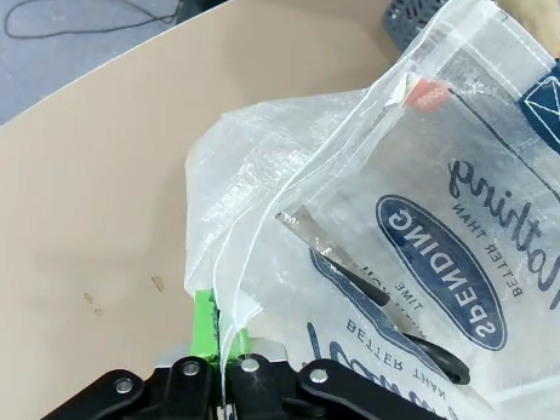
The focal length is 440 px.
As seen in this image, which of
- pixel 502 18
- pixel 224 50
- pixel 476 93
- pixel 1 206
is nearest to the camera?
pixel 502 18

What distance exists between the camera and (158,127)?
35.9 cm

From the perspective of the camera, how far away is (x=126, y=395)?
92 mm

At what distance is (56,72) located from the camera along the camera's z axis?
3.967ft

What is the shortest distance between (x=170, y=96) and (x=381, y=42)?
0.214 meters

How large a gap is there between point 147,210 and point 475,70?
0.876 ft

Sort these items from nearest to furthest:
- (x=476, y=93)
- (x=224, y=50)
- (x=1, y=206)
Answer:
(x=476, y=93) → (x=1, y=206) → (x=224, y=50)

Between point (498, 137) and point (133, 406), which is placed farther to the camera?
point (498, 137)

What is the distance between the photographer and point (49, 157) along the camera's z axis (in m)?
0.338

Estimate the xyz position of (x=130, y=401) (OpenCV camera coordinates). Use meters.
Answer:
(-0.034, 0.045, 0.091)

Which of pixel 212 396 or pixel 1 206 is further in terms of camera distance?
pixel 1 206

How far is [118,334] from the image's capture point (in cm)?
33.2

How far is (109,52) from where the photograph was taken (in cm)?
124.8

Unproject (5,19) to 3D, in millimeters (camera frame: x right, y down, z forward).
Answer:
(-929, -657, 1198)

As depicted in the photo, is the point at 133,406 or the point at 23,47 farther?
the point at 23,47

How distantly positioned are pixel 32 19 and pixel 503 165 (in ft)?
4.926

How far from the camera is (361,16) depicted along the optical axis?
0.411m

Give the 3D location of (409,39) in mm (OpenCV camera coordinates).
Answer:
(125, -160, 384)

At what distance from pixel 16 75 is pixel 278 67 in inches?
47.02

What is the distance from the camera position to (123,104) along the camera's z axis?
35.5 centimetres

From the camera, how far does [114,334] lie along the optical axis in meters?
0.331

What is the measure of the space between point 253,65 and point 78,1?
1.225 metres

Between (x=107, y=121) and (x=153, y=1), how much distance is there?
1.160 m
